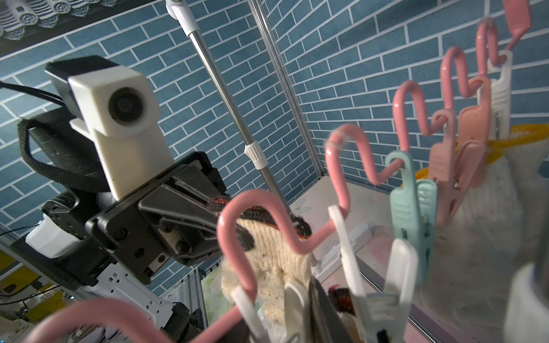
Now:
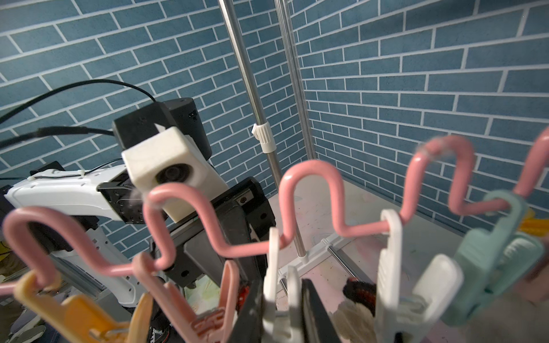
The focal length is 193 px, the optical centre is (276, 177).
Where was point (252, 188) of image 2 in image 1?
moved
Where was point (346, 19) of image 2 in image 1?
[325, 33]
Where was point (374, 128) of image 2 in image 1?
[371, 128]
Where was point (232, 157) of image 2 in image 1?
[240, 178]
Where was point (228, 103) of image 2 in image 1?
[230, 129]
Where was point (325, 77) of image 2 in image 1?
[316, 89]
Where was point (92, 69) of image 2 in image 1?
hidden
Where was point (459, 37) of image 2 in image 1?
[430, 27]
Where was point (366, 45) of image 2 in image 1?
[347, 52]
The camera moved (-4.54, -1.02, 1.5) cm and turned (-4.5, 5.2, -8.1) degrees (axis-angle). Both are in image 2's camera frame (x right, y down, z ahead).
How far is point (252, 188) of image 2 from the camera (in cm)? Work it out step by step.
Same point in image 1: it moved, so can't triangulate
Estimated depth: about 17.9 cm
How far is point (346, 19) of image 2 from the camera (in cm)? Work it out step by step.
Same point in image 1: (325, 33)
Lens distortion: small, but non-square pixels can throw off triangulation
Estimated depth: about 53.0 cm
